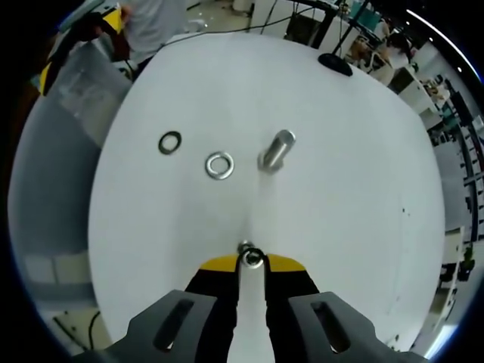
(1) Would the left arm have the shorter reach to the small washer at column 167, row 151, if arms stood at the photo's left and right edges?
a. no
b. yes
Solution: b.
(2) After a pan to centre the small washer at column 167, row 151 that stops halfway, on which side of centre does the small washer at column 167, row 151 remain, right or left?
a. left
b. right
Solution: a.
